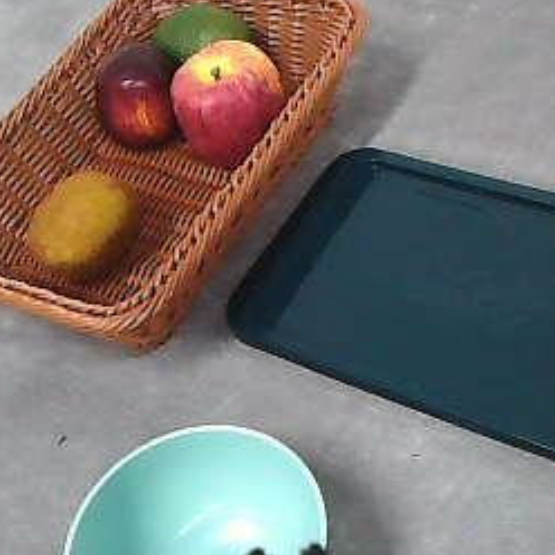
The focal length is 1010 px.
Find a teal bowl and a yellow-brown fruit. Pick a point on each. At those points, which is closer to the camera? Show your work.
Teal bowl: pixel (200, 531), depth ≈ 48.6 cm
Yellow-brown fruit: pixel (88, 218), depth ≈ 60.8 cm
Comparison: 48.6 < 60.8
Answer: teal bowl
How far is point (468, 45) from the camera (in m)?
0.696
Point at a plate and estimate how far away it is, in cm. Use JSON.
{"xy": [509, 309], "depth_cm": 54.6}
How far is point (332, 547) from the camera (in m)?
0.488
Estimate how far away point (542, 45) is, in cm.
67.9
